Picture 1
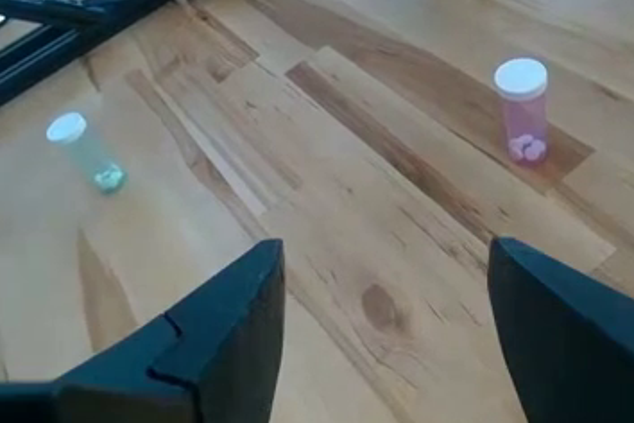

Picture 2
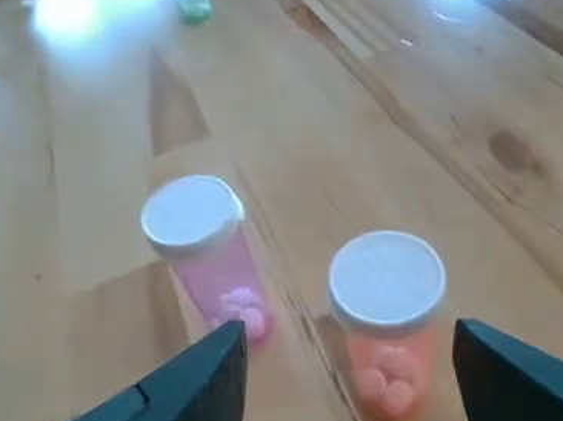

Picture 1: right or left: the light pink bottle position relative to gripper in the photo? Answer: right
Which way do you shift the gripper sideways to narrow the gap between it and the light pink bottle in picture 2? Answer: left
